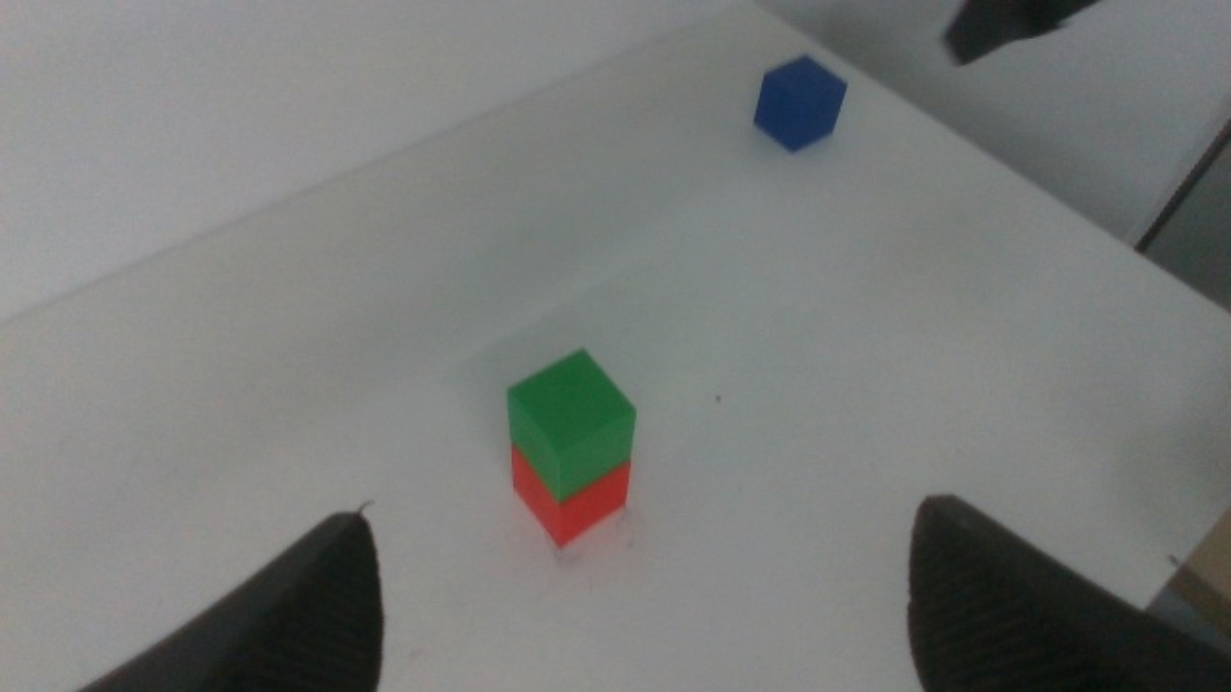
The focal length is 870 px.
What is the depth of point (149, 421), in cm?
56.4
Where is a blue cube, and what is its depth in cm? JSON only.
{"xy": [801, 87], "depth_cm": 72.1}
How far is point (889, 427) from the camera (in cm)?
58.6
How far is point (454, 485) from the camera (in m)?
0.546
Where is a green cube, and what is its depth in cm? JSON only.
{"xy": [570, 412], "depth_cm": 45.2}
